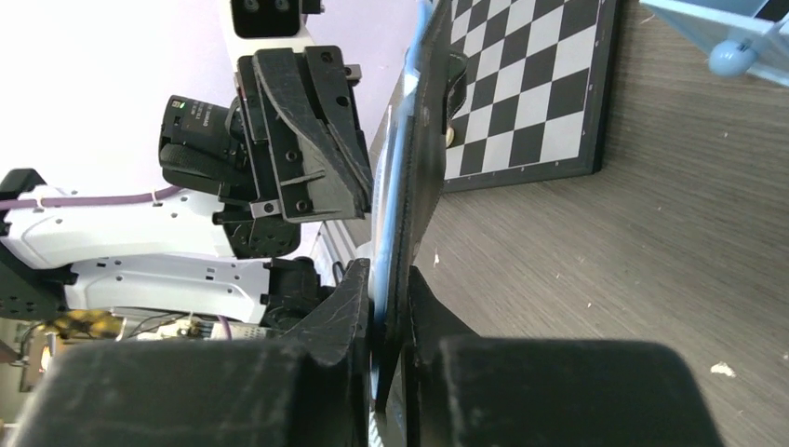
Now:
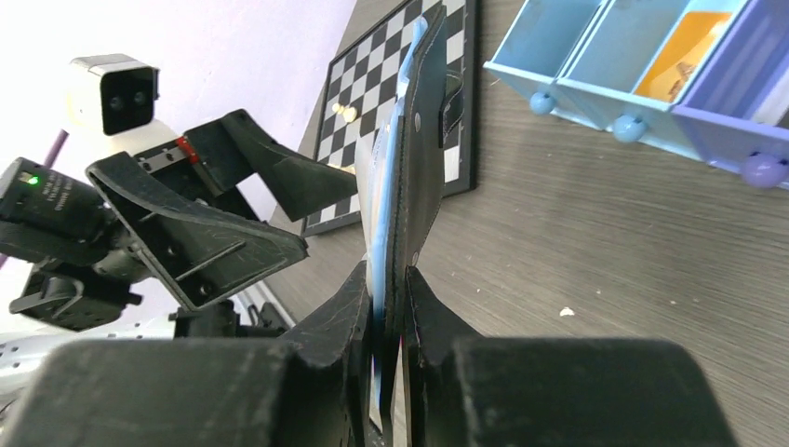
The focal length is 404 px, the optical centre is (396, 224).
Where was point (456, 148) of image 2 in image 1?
[577, 115]
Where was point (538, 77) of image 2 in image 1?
[737, 21]
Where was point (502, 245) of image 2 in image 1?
[631, 253]
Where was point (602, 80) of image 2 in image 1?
out of view
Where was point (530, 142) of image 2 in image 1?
[695, 113]
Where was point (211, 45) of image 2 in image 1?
out of view
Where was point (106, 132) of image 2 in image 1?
moved
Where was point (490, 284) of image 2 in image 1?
[607, 301]
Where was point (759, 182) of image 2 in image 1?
out of view
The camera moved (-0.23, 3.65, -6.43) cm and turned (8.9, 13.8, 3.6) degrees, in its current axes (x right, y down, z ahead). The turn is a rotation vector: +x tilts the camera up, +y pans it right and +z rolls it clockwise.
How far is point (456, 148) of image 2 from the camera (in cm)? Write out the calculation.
Match in image 1: (577, 115)
Lens distortion: small
Corrected for the turn = (577, 115) rotated by (-8.9, -13.8, -3.6) degrees = (462, 178)
Parallax in y = 178 − 148 = 30 px
Pixels from centre = 178 − 224 = -46 px
Depth = (focal length × move down − pixels from centre × move ahead) / parallax = (404 × 3.65 − (-46) × (-6.43)) / 30 = (1474.6 − 295.78) / 30 = 1178.82 / 30 = 39.3 cm
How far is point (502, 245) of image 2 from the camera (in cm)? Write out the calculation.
Match in image 1: (631, 253)
Lens distortion: small
Corrected for the turn = (631, 253) rotated by (-8.9, -13.8, -3.6) degrees = (521, 300)
Parallax in y = 300 − 245 = 55 px
Pixels from centre = 300 − 224 = 76 px
Depth = (focal length × move down − pixels from centre × move ahead) / parallax = (404 × 3.65 − 76 × (-6.43)) / 55 = (1474.6 − (-488.68)) / 55 = 1963.28 / 55 = 35.7 cm
